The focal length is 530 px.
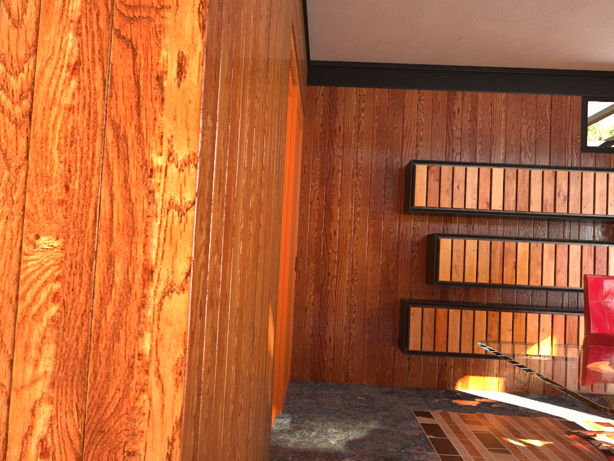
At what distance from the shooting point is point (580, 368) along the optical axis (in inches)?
71.8

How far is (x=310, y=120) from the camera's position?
170 inches

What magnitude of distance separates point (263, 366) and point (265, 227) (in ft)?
1.74

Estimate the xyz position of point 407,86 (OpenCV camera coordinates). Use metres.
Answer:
(0.81, -1.16, 4.31)

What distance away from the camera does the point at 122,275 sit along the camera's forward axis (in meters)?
0.83

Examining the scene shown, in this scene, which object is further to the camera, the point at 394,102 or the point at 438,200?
the point at 394,102

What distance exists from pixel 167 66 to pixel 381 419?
291 cm

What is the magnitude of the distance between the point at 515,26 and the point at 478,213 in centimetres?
130

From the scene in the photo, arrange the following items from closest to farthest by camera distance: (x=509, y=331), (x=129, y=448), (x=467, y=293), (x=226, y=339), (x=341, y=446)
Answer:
(x=129, y=448), (x=226, y=339), (x=341, y=446), (x=509, y=331), (x=467, y=293)

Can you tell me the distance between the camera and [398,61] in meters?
4.27

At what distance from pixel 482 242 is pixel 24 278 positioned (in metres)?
3.54

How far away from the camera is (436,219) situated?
4249 mm

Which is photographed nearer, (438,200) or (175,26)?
(175,26)

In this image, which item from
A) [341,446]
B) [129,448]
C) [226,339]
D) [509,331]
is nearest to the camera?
[129,448]

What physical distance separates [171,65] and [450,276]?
3398 mm

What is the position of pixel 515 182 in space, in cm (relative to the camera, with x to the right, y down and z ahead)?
(154, -35, 393)

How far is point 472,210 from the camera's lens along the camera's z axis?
13.0ft

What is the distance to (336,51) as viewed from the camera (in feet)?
13.6

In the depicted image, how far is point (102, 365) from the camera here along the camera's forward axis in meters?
0.82

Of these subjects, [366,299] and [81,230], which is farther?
[366,299]

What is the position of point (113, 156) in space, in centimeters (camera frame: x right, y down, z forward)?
(-31, -12, 84)

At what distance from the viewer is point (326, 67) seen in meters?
4.34

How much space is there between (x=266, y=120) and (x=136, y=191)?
0.92 m
